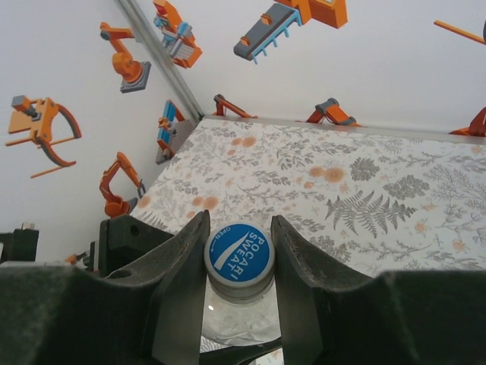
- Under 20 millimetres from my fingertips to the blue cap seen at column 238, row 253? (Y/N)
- N
